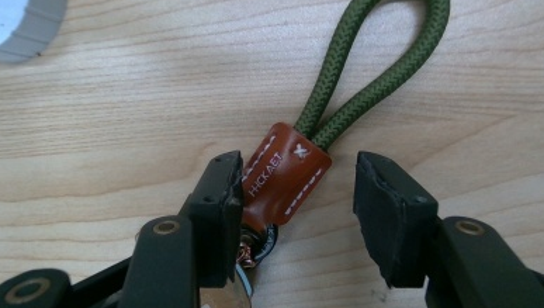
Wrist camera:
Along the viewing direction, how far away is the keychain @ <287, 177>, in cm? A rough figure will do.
11 cm
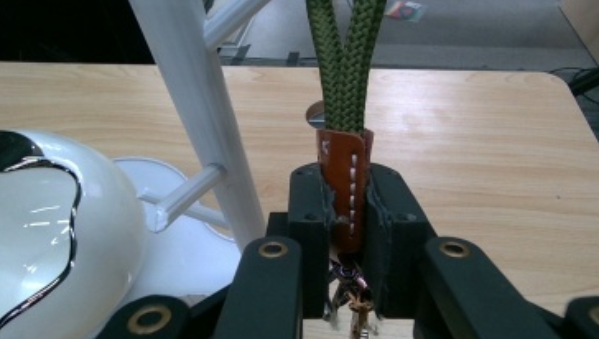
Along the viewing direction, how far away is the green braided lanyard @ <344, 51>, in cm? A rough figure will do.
9 cm
